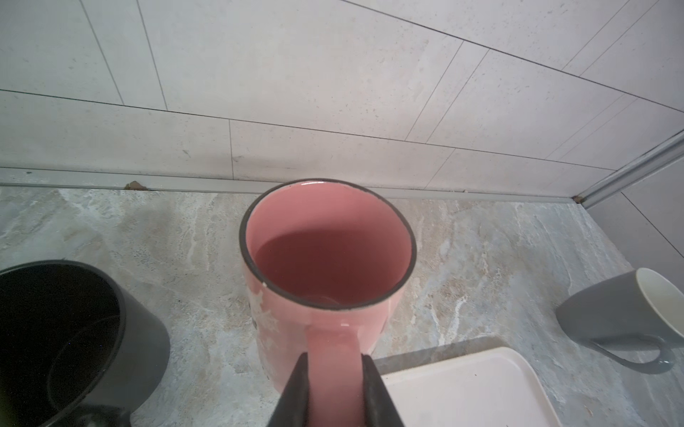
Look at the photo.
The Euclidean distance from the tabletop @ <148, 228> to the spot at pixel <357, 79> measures 27.1 centimetres.
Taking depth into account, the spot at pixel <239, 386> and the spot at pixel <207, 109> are 25.9 centimetres apart.
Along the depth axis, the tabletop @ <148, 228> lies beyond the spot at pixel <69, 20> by 7.0 centimetres.
